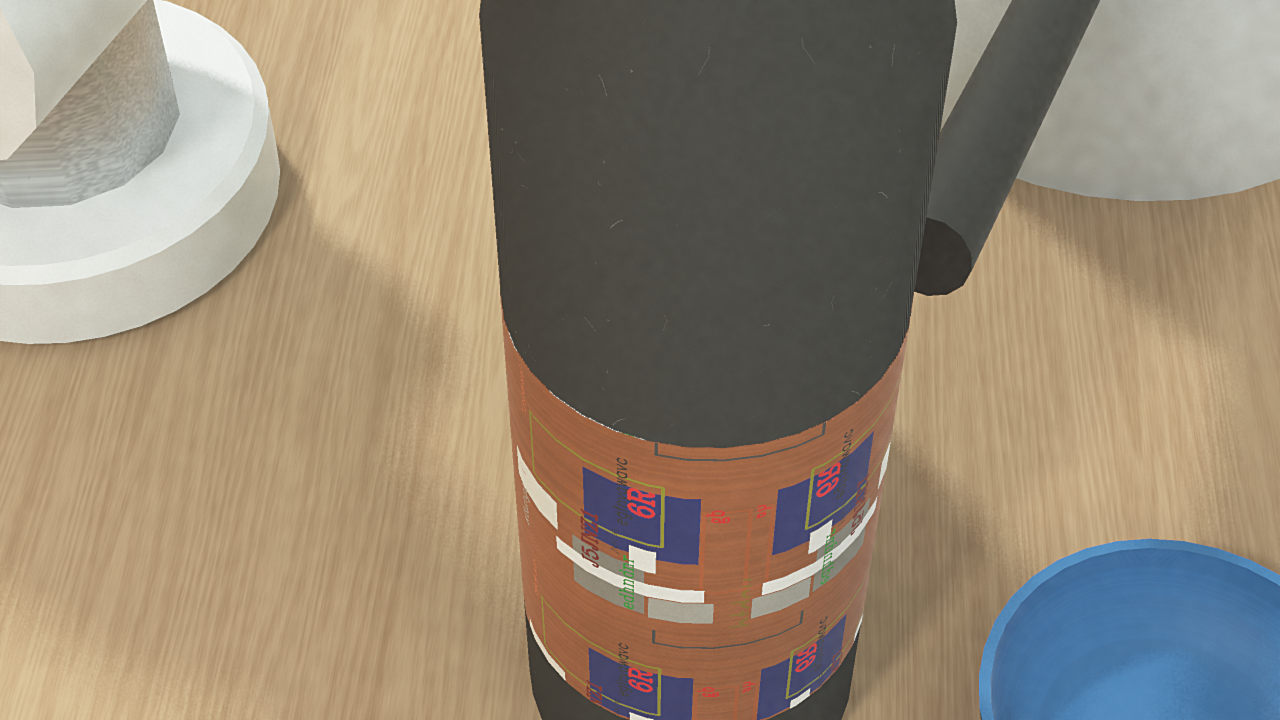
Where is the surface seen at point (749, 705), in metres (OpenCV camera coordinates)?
(0.026, 0.083, 0.490)

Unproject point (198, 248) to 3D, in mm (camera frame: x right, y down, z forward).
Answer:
(-134, -34, 620)

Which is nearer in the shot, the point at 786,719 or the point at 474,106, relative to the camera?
the point at 786,719

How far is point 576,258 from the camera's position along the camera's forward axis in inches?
14.82

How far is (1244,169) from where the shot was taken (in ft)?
2.165

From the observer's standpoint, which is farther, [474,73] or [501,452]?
[474,73]

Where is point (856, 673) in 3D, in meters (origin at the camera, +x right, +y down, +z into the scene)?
(0.059, 0.085, 0.553)

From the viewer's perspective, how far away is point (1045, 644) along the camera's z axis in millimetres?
545

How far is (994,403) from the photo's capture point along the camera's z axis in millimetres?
612

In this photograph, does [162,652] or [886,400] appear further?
[162,652]

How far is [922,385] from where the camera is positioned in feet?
2.023

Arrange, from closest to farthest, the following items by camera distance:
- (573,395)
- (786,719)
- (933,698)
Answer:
(573,395) < (786,719) < (933,698)

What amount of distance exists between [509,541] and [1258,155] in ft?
0.903

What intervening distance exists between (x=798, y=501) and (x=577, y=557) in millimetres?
56

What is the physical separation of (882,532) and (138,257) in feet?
0.768

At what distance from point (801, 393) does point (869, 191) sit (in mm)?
52

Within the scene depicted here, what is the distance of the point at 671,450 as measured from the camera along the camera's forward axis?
0.409 metres

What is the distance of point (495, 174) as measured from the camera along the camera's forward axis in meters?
0.392

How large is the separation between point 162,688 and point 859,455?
22.1cm

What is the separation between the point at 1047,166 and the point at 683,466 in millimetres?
291

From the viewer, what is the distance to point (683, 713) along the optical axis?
49.0 cm

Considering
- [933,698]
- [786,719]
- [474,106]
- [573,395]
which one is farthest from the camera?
[474,106]

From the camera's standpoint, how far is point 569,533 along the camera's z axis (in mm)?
451
